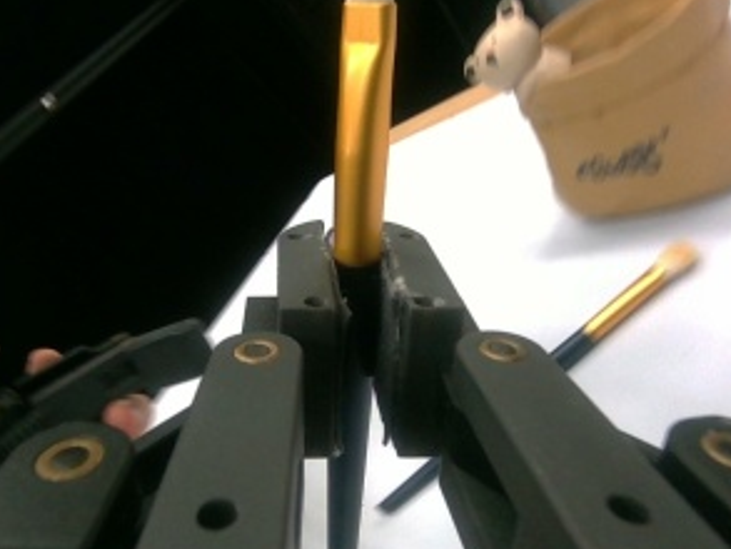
* **distance from camera to the tan pouch at [642, 108]:** 21 centimetres
* **depth at pixel [664, 300]:** 21 centimetres
* **depth order pixel [325, 475] vs pixel [133, 333] - farther:** pixel [133, 333]
* **pixel [238, 133] or pixel [323, 355] in front:** pixel [323, 355]
* **pixel [562, 410] depth estimate:** 7 centimetres
* **camera depth of pixel [193, 350]:** 21 centimetres
* **Euclidean distance pixel [193, 350] to pixel [664, 300]:** 18 centimetres
